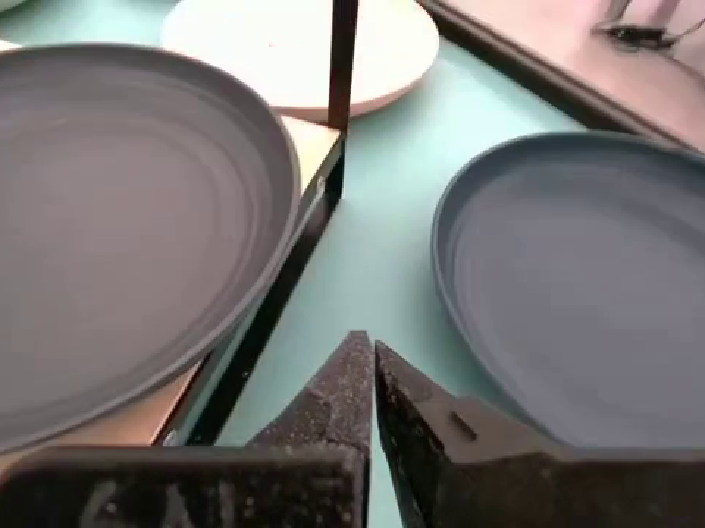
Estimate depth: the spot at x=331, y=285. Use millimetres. about 229 millimetres
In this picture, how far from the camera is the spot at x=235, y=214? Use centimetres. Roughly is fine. about 17 centimetres
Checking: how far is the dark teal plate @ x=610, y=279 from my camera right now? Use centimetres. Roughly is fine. about 24 centimetres
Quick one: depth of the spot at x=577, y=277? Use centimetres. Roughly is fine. about 23 centimetres
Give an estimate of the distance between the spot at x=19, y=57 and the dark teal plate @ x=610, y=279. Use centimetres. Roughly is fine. about 30 centimetres
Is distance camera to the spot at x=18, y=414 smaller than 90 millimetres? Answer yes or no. no
